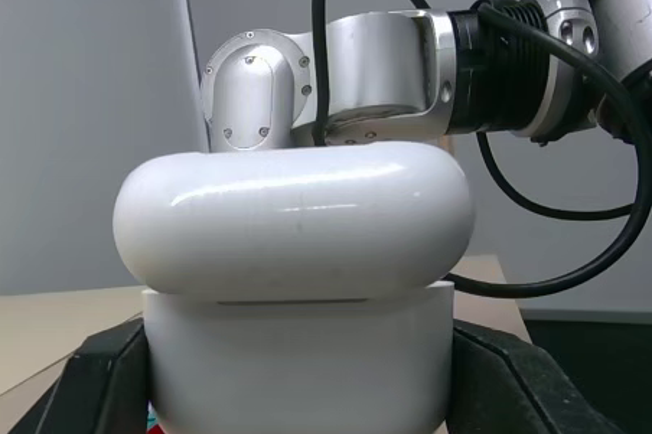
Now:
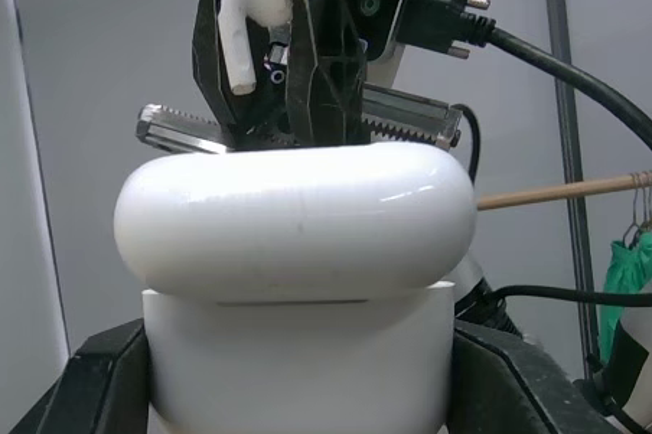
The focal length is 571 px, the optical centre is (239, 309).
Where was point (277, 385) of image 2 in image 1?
moved
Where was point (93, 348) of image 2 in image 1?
on the gripper
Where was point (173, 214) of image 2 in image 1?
moved
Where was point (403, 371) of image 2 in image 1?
moved
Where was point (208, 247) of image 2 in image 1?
moved
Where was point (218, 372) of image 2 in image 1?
moved
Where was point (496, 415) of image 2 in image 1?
on the gripper
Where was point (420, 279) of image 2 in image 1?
on the gripper
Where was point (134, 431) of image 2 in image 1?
on the gripper
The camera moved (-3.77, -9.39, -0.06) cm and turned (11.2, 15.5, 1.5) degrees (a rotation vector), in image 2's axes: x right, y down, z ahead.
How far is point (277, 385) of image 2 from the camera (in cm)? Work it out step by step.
Same point in image 1: it moved, so can't triangulate
Depth: about 9.0 cm
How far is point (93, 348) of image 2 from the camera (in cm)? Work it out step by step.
Same point in image 1: it moves with the camera, so can't triangulate
Depth: about 8.4 cm
